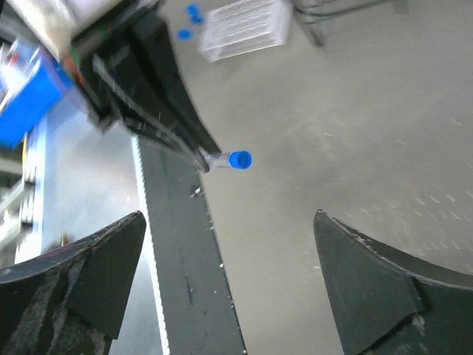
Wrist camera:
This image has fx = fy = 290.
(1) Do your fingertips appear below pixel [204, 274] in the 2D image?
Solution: No.
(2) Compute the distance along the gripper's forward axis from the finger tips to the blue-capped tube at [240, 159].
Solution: Roughly 2.3 in.
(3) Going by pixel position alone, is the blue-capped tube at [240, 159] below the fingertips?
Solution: No.
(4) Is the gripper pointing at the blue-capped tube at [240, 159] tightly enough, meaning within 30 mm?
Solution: Yes.
